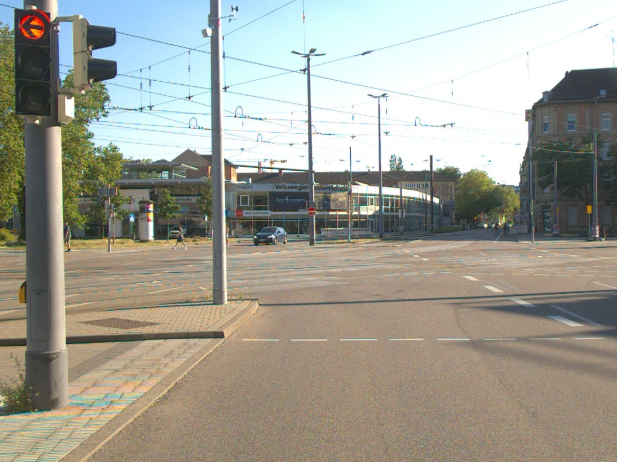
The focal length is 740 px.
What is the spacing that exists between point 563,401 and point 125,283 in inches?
636

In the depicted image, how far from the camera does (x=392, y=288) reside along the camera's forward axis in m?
18.3

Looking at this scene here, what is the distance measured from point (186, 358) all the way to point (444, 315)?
6.04 metres

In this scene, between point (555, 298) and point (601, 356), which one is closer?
point (601, 356)

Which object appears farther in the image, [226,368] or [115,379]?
[226,368]

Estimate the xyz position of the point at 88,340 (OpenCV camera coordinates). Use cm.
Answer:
(-291, 138, 999)

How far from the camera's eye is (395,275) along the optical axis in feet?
72.6

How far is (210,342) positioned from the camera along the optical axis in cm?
978

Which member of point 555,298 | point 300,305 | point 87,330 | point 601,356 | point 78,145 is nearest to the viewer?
point 601,356

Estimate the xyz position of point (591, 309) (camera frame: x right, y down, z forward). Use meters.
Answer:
(5.60, 1.48, 14.33)

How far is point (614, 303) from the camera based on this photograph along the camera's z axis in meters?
15.3

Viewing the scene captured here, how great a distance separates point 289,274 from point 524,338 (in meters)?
13.9

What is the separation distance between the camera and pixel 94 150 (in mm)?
77763

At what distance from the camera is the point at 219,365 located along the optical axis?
838 cm

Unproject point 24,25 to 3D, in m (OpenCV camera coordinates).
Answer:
(-2.22, -1.53, 5.90)

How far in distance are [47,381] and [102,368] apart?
186 centimetres

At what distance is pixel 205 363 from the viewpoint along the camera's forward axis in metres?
8.41

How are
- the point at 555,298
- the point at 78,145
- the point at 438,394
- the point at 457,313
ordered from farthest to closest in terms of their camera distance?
1. the point at 78,145
2. the point at 555,298
3. the point at 457,313
4. the point at 438,394

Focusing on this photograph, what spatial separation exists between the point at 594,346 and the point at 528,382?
2.94 m

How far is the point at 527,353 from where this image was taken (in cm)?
921

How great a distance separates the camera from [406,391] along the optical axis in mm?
7046

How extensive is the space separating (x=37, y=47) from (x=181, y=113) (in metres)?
20.6

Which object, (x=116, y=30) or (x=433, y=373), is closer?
(x=116, y=30)
